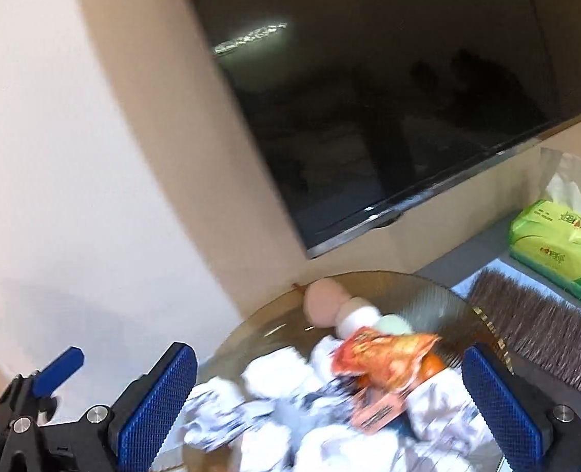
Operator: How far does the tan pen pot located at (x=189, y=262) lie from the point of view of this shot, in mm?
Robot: not in view
